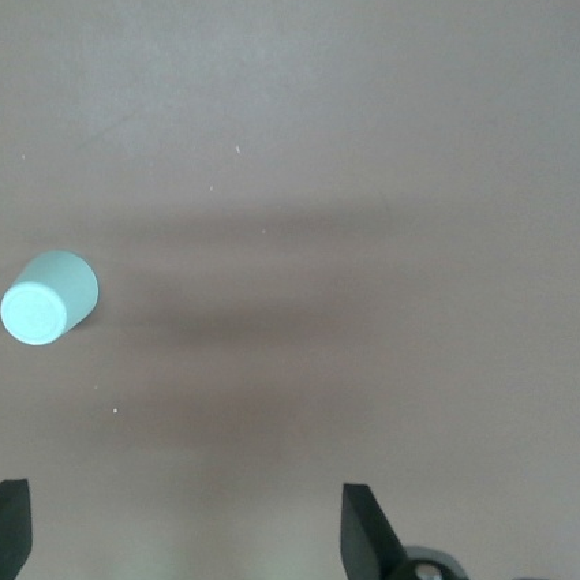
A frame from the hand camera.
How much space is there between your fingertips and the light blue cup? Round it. 12 inches.
